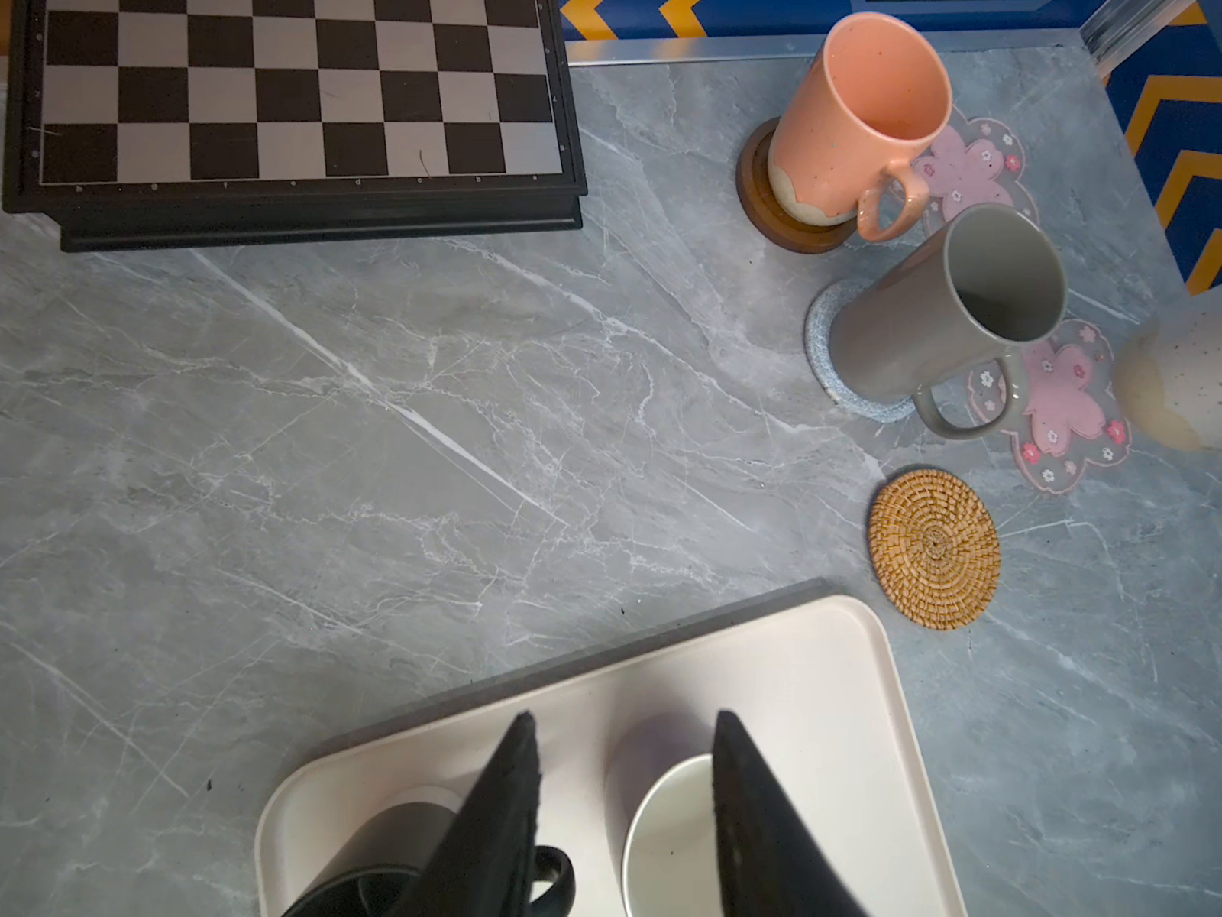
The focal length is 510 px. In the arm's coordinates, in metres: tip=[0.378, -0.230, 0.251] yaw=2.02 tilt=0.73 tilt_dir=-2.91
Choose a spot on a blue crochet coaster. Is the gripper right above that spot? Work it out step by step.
Blue crochet coaster: pixel (821, 341)
Going straight down, the gripper lands at: (548, 633)
Offset right in the image ≈ 0.196 m
Offset up in the image ≈ 0.193 m
Image right, in the arm's axes = (cos(yaw), sin(yaw)) = (cos(2.02), sin(2.02)) = (-0.434, 0.901)
Image up, in the arm's axes = (-sin(yaw), cos(yaw)) = (-0.901, -0.434)
Move = offset right · image right + offset up · image up = 0.196 · (-0.434, 0.901) + 0.193 · (-0.901, -0.434) = (-0.259, 0.093) m
New position = tip + move = (0.378, -0.230) + (-0.259, 0.093) = (0.119, -0.137) m
Length of the move = √((-0.259)² + 0.093²) = 0.275 m
Lined up (within 0.02 m)? 0.275 ≥ 0.02, so no
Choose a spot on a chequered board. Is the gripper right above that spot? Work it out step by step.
Chequered board: pixel (292, 119)
Going straight down, the gripper lands at: (548, 633)
Offset right in the image ≈ -0.166 m
Offset up in the image ≈ 0.283 m
Image right, in the arm's axes = (cos(yaw), sin(yaw)) = (cos(2.02), sin(2.02)) = (-0.434, 0.901)
Image up, in the arm's axes = (-sin(yaw), cos(yaw)) = (-0.901, -0.434)
Move = offset right · image right + offset up · image up = -0.166 · (-0.434, 0.901) + 0.283 · (-0.901, -0.434) = (-0.183, -0.272) m
New position = tip + move = (0.378, -0.230) + (-0.183, -0.272) = (0.195, -0.502) m
Length of the move = √((-0.183)² + (-0.272)²) = 0.328 m
Lined up (within 0.02 m)? 0.328 ≥ 0.02, so no
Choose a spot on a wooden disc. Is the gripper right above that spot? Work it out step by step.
Wooden disc: pixel (784, 231)
Going straight down, the gripper lands at: (548, 633)
Offset right in the image ≈ 0.169 m
Offset up in the image ≈ 0.273 m
Image right, in the arm's axes = (cos(yaw), sin(yaw)) = (cos(2.02), sin(2.02)) = (-0.434, 0.901)
Image up, in the arm's axes = (-sin(yaw), cos(yaw)) = (-0.901, -0.434)
Move = offset right · image right + offset up · image up = 0.169 · (-0.434, 0.901) + 0.273 · (-0.901, -0.434) = (-0.319, 0.034) m
New position = tip + move = (0.378, -0.230) + (-0.319, 0.034) = (0.059, -0.196) m
Length of the move = √((-0.319)² + 0.034²) = 0.321 m
Lined up (within 0.02 m)? 0.321 ≥ 0.02, so no
